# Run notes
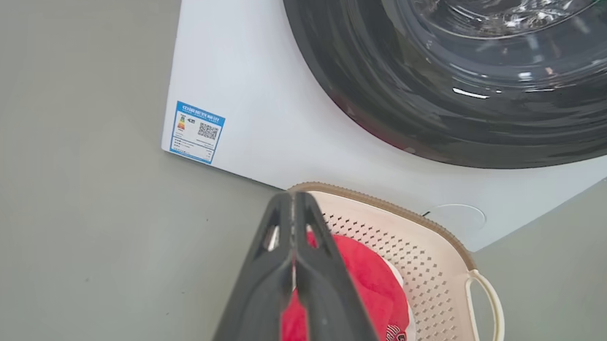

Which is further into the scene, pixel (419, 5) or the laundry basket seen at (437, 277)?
As for pixel (419, 5) and the laundry basket seen at (437, 277), the farther away is the laundry basket seen at (437, 277).

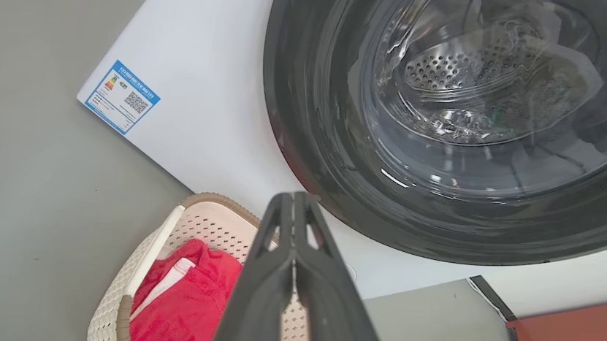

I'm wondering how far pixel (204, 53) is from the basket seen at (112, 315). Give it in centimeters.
The direct distance between the basket seen at (112, 315) and pixel (204, 53) works out to 30.5 cm.

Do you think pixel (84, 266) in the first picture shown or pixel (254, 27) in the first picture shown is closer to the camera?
Between pixel (84, 266) in the first picture shown and pixel (254, 27) in the first picture shown, the one closer to the camera is pixel (254, 27) in the first picture shown.

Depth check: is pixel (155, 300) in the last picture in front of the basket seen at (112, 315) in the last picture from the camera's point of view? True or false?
False.

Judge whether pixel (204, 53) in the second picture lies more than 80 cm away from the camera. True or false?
False.

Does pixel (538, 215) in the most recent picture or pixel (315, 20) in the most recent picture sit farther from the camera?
For pixel (538, 215) in the most recent picture versus pixel (315, 20) in the most recent picture, the deeper object is pixel (538, 215) in the most recent picture.

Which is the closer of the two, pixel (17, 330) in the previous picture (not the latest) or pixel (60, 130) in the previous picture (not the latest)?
Pixel (17, 330) in the previous picture (not the latest) and pixel (60, 130) in the previous picture (not the latest) differ in depth, and the closer of them is pixel (17, 330) in the previous picture (not the latest).

